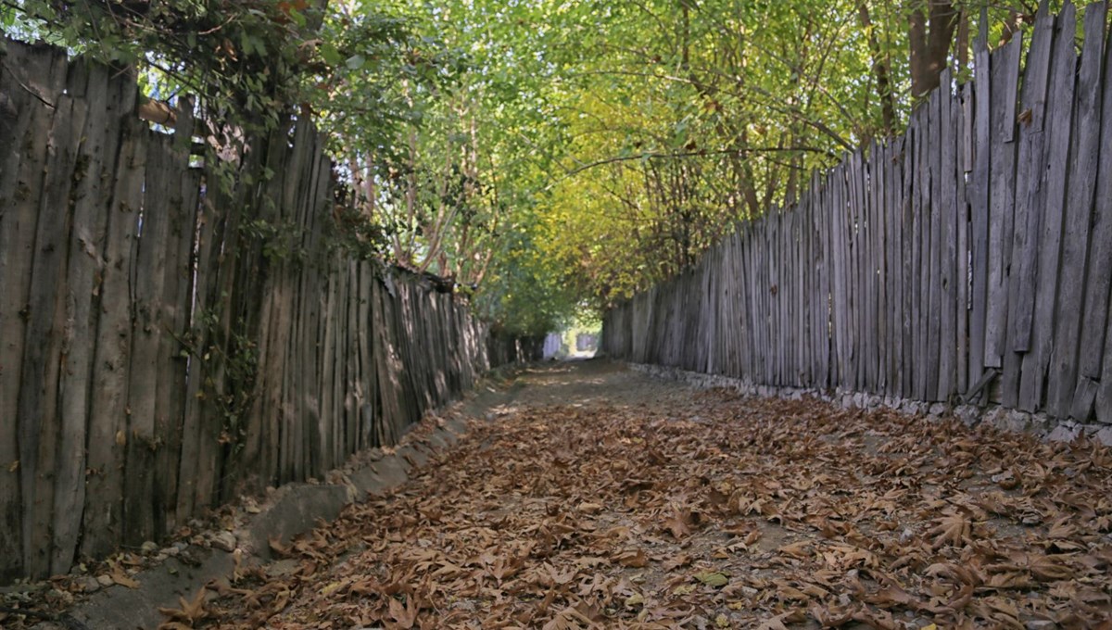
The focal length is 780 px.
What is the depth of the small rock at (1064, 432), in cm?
370.9
